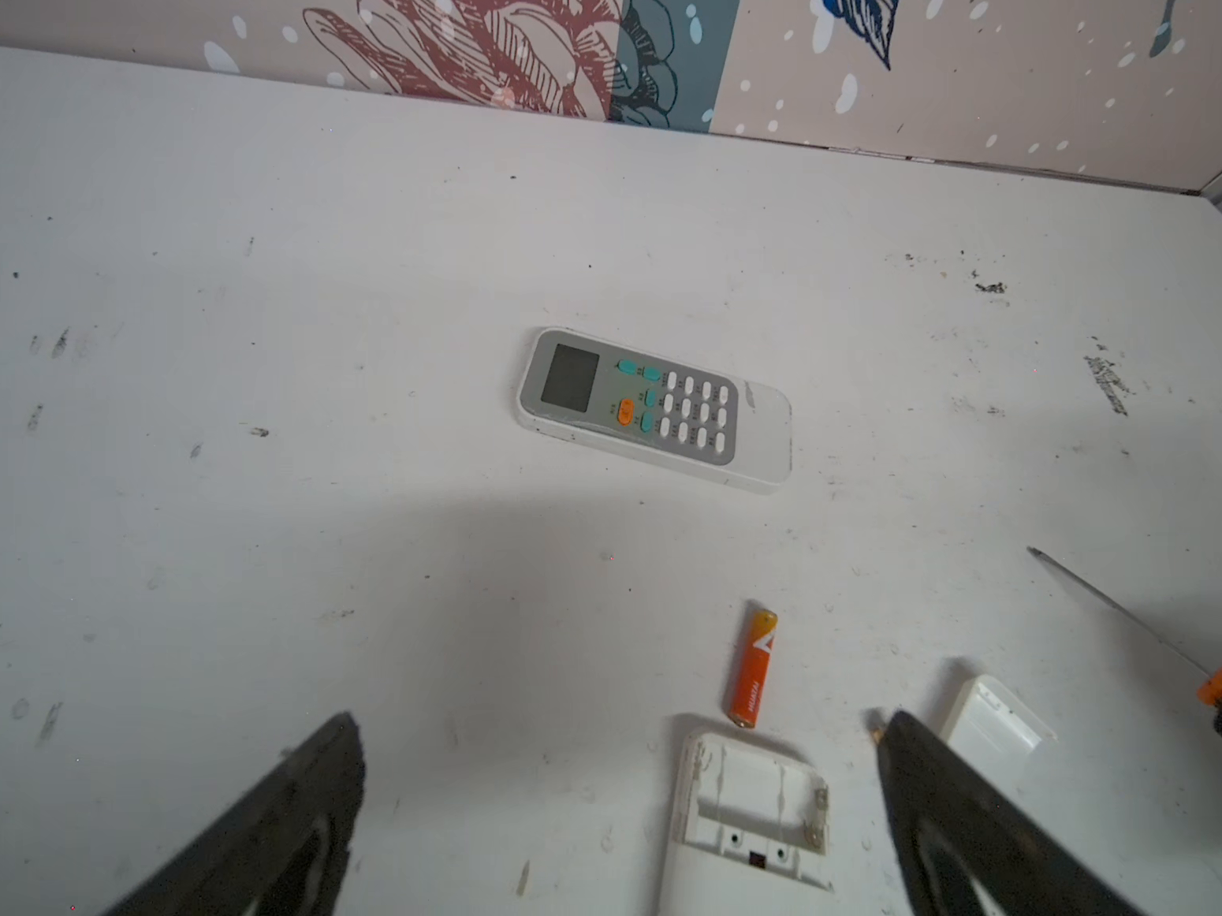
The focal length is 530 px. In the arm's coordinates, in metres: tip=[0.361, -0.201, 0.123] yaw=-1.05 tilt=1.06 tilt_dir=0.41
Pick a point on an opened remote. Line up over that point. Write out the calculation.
Opened remote: at (751, 825)
Going straight down, the gripper lands at: (550, 776)
Error right in the image: about 0.070 m
Error up in the image: about -0.014 m
Image right, in the arm's axes = (cos(yaw), sin(yaw)) = (cos(-1.05), sin(-1.05)) = (0.498, -0.867)
Image up, in the arm's axes = (-sin(yaw), cos(yaw)) = (0.867, 0.498)
Move = error right * image right + error up * image up = 0.070 * (0.498, -0.867) + (-0.014) * (0.867, 0.498) = (0.023, -0.068) m
Target = tip + move = (0.361, -0.201) + (0.023, -0.068) = (0.384, -0.269) m
Length of the move = sqrt(0.023^2 + (-0.068)^2) = 0.072 m
Lined up before moving (within 0.02 m)? 0.072 >= 0.02, so no
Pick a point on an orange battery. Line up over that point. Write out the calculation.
Orange battery: at (751, 668)
Going straight down, the gripper lands at: (550, 776)
Error right in the image: about 0.077 m
Error up in the image: about 0.034 m
Image right, in the arm's axes = (cos(yaw), sin(yaw)) = (cos(-1.05), sin(-1.05)) = (0.498, -0.867)
Image up, in the arm's axes = (-sin(yaw), cos(yaw)) = (0.867, 0.498)
Move = error right * image right + error up * image up = 0.077 * (0.498, -0.867) + 0.034 * (0.867, 0.498) = (0.068, -0.050) m
Target = tip + move = (0.361, -0.201) + (0.068, -0.050) = (0.429, -0.251) m
Length of the move = sqrt(0.068^2 + (-0.050)^2) = 0.084 m
Lined up before moving (within 0.02 m)? 0.084 >= 0.02, so no
